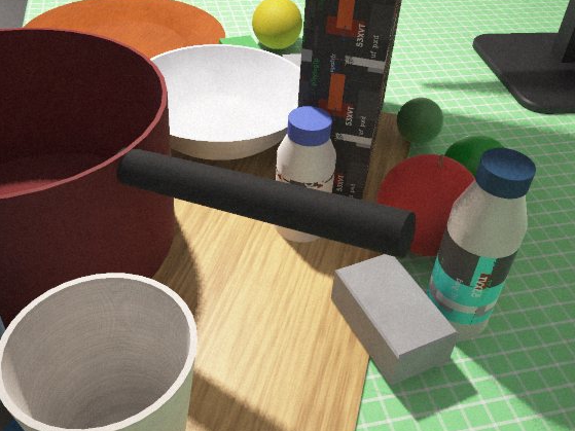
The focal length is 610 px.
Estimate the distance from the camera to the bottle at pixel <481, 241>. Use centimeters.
34.8 centimetres
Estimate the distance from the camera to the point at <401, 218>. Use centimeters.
26.9 centimetres
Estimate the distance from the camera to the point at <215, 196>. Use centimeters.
31.3 centimetres
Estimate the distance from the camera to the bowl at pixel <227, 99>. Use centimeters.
59.5 centimetres
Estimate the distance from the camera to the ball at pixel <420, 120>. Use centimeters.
53.8 centimetres
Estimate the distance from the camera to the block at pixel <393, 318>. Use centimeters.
37.4 centimetres
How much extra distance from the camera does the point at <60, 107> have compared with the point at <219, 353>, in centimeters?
10.9 centimetres
